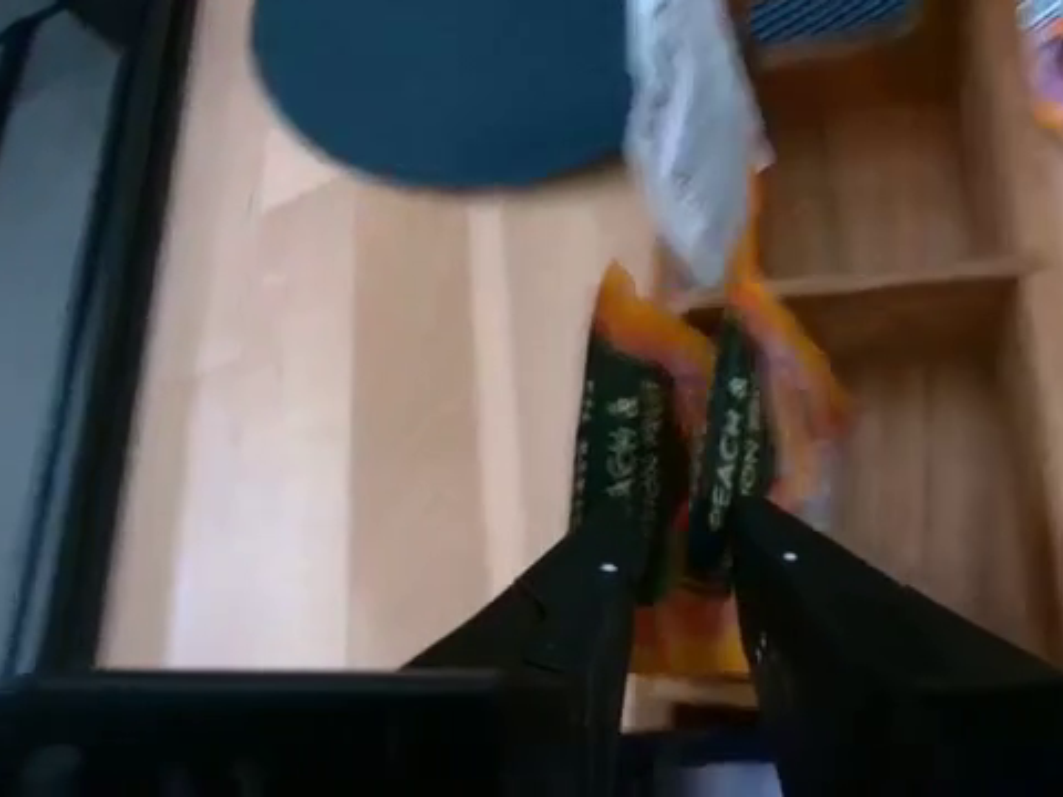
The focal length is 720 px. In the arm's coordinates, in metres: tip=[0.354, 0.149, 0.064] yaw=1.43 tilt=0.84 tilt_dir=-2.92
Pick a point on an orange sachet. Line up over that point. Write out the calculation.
Orange sachet: at (680, 446)
Where the gripper would land: (690, 530)
Offset right in the image ≈ -0.001 m
Offset up in the image ≈ 0.014 m
Image right, in the arm's axes = (cos(yaw), sin(yaw)) = (cos(1.43), sin(1.43)) = (0.140, 0.990)
Image up, in the arm's axes = (-sin(yaw), cos(yaw)) = (-0.990, 0.140)
Move = offset right · image right + offset up · image up = -0.001 · (0.140, 0.990) + 0.014 · (-0.990, 0.140) = (-0.014, 0.001) m
New position = tip + move = (0.354, 0.149) + (-0.014, 0.001) = (0.340, 0.150) m
Distance to move = √((-0.014)² + 0.001²) = 0.014 m
Lined up before moving (within 0.02 m)? 0.014 < 0.02, so yes
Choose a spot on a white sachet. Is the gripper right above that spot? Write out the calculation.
White sachet: at (689, 122)
Where the gripper would land: (690, 530)
Offset right in the image ≈ 0.002 m
Offset up in the image ≈ 0.084 m
Image right, in the arm's axes = (cos(yaw), sin(yaw)) = (cos(1.43), sin(1.43)) = (0.140, 0.990)
Image up, in the arm's axes = (-sin(yaw), cos(yaw)) = (-0.990, 0.140)
Move = offset right · image right + offset up · image up = 0.002 · (0.140, 0.990) + 0.084 · (-0.990, 0.140) = (-0.083, 0.014) m
New position = tip + move = (0.354, 0.149) + (-0.083, 0.014) = (0.271, 0.163) m
Distance to move = √((-0.083)² + 0.014²) = 0.084 m
Lined up (within 0.02 m)? 0.084 ≥ 0.02, so no
